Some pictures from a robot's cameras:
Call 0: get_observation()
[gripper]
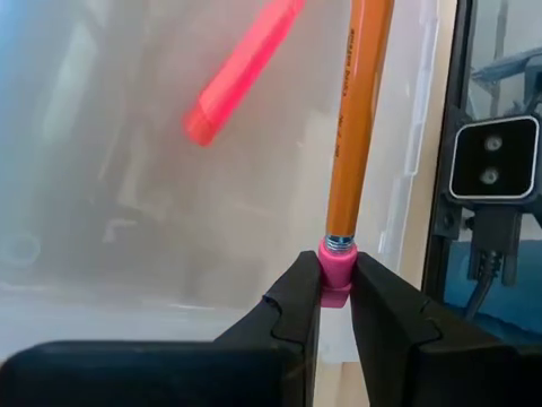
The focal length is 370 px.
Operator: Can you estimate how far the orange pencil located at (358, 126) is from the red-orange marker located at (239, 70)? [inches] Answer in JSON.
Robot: {"answer_in": 3.0}
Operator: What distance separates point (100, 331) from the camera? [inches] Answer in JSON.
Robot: {"answer_in": 4.8}
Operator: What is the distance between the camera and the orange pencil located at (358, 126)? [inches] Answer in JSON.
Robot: {"answer_in": 3.2}
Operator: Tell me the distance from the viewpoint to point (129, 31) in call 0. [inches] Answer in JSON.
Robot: {"answer_in": 5.1}
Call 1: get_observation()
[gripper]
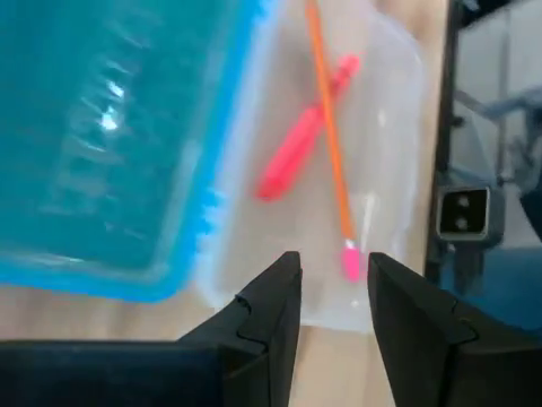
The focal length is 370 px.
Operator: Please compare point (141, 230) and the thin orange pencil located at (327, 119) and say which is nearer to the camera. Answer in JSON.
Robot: {"answer": "point (141, 230)"}
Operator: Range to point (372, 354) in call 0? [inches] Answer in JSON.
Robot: {"answer_in": 3.2}
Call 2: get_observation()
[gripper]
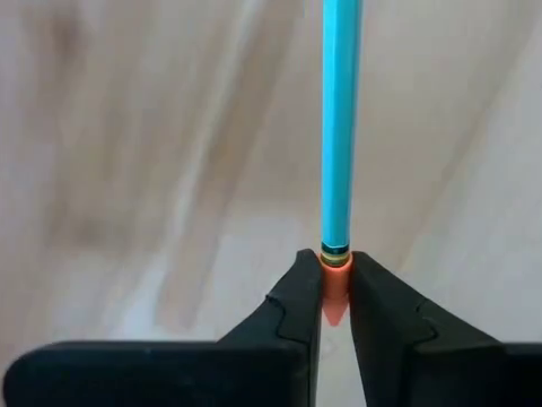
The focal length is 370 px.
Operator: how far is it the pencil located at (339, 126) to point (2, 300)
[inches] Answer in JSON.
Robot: {"answer_in": 5.7}
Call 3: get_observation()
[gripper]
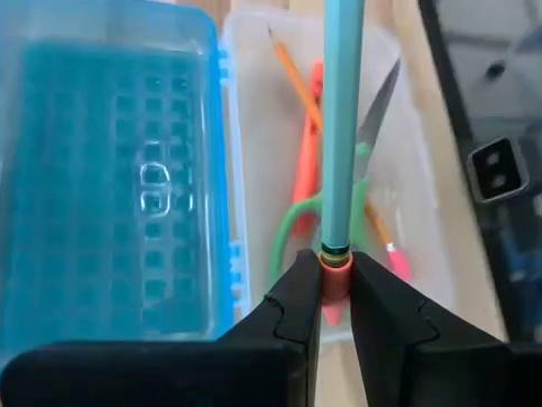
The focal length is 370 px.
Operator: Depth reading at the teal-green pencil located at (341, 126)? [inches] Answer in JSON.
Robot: {"answer_in": 3.1}
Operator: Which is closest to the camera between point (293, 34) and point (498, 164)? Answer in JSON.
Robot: {"answer": "point (498, 164)"}
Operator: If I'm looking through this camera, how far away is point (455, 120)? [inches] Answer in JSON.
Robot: {"answer_in": 12.2}
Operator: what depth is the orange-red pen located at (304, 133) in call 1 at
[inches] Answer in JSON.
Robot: {"answer_in": 10.3}
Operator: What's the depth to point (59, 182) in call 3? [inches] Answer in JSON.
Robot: {"answer_in": 9.1}
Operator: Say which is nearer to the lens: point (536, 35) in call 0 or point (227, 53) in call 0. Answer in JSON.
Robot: {"answer": "point (227, 53) in call 0"}
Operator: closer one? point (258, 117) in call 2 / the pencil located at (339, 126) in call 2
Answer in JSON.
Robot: {"answer": "pencil located at (339, 126) in call 2"}
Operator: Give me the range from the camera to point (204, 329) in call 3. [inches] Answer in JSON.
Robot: {"answer_in": 8.7}
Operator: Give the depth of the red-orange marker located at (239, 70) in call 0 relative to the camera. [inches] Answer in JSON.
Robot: {"answer_in": 5.6}
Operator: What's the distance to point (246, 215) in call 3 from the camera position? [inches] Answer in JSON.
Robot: {"answer_in": 9.8}
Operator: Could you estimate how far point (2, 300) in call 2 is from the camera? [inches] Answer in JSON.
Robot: {"answer_in": 5.8}
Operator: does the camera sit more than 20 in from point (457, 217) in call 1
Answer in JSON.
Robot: {"answer": false}
